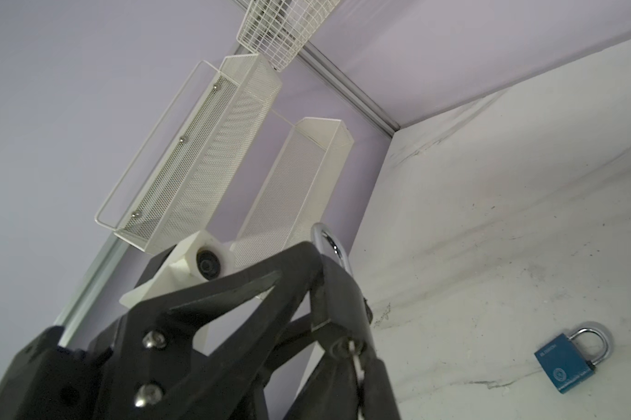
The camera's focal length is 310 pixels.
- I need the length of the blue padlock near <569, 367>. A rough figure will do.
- 6 centimeters.
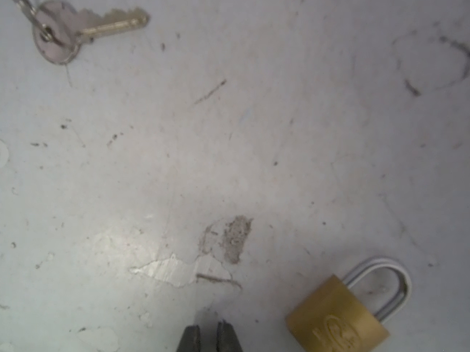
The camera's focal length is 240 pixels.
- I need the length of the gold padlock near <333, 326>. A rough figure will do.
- 4 centimeters.
